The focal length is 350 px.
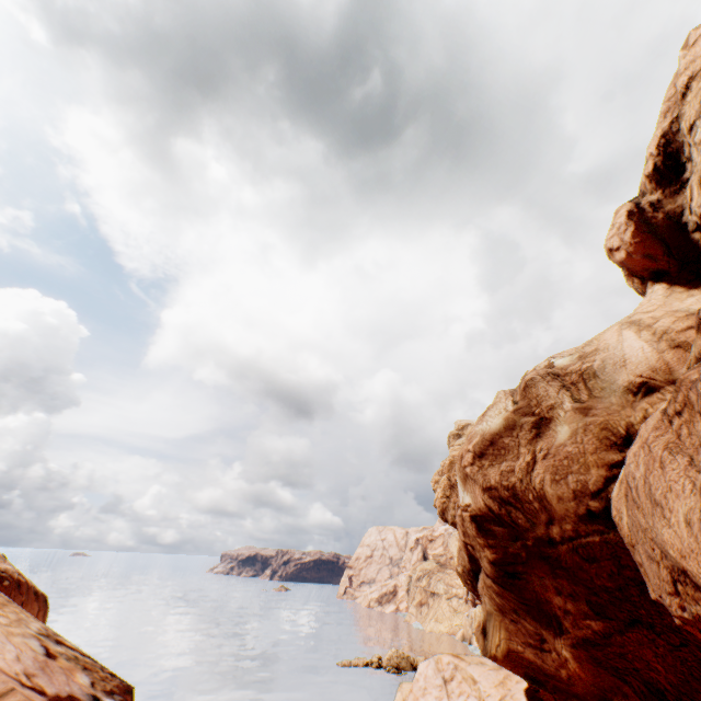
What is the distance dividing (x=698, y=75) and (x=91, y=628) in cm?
11447

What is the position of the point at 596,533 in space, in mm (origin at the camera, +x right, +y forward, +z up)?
(10079, 14367, -7520)

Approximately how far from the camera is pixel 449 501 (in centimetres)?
5831

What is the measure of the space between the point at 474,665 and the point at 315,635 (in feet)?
233

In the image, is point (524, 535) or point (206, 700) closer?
point (524, 535)

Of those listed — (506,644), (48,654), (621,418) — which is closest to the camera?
(48,654)

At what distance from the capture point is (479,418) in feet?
72.5

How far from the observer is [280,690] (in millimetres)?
48125

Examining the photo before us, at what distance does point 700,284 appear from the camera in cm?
1413

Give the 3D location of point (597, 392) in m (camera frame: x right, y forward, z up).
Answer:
(10.78, 15.30, -1.84)

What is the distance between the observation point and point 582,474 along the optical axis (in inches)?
582

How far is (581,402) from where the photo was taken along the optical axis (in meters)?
15.4

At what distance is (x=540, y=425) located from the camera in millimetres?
16906

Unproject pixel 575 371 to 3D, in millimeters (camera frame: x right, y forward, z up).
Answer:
(10405, 16203, -987)

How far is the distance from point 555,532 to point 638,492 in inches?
221

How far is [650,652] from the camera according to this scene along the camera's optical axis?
14359mm

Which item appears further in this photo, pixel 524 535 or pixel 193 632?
pixel 193 632

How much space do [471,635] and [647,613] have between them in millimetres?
85132

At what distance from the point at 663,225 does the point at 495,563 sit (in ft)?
57.1

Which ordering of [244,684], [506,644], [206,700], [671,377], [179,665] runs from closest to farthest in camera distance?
[671,377], [506,644], [206,700], [244,684], [179,665]

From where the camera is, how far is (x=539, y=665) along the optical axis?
17125 mm

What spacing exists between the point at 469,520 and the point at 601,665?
7.44 metres

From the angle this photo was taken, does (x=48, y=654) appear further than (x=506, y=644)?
No
